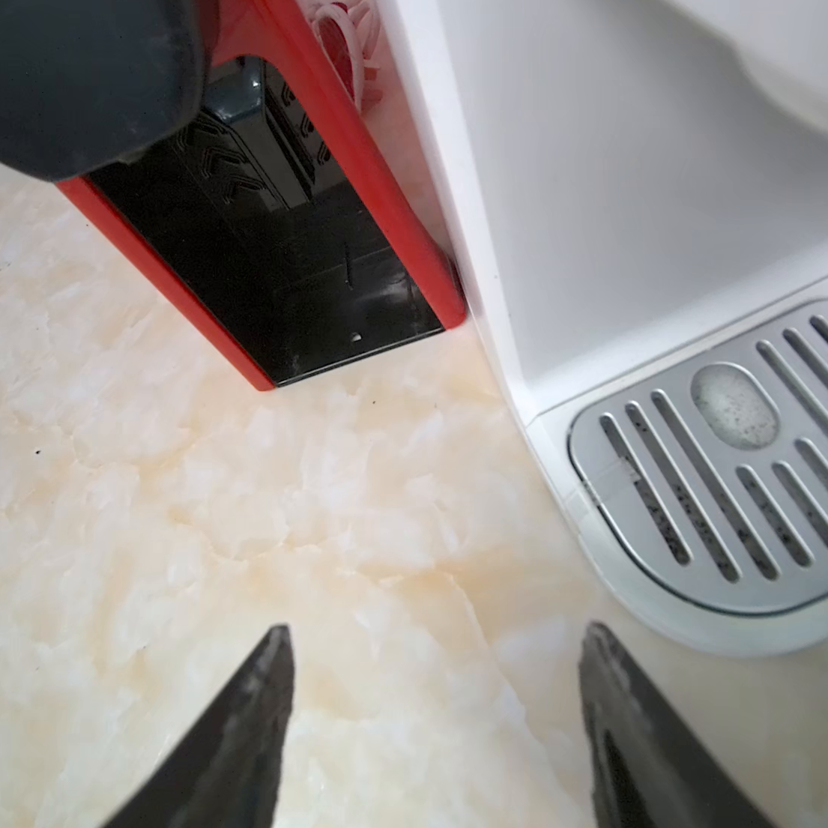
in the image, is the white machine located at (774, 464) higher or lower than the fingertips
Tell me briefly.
In the image, the white machine located at (774, 464) appears higher than the fingertips.
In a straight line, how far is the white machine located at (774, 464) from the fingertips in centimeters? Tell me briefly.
The white machine sits 11.5 centimetres from the gripper's fingertips.
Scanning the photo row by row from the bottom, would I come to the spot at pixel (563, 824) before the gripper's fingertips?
Yes.
